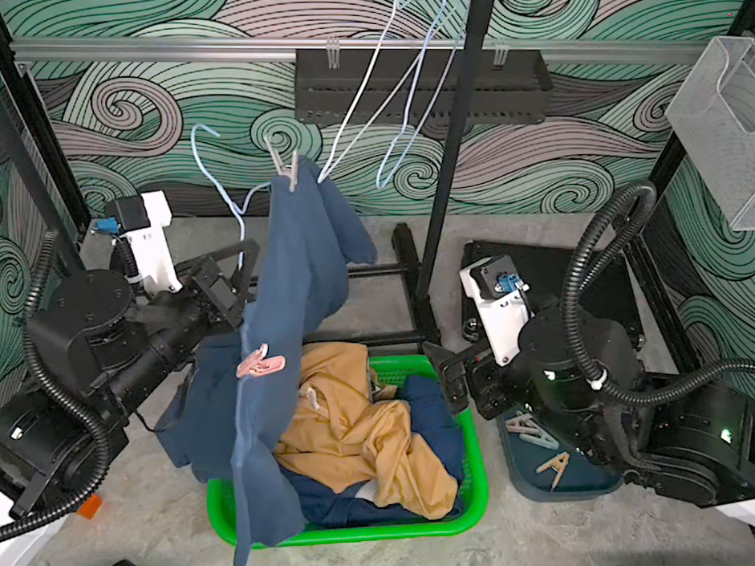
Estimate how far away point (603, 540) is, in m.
0.828
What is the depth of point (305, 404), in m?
0.810
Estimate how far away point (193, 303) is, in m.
0.509
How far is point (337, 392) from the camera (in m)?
0.806
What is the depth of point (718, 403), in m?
0.406
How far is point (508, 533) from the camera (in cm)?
83.4
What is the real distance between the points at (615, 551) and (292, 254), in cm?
62.2
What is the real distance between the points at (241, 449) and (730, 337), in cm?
89.8
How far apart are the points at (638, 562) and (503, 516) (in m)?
0.188
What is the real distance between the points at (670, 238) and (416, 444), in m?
0.742
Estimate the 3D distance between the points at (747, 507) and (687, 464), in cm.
5.5
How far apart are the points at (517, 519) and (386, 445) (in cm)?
25.8
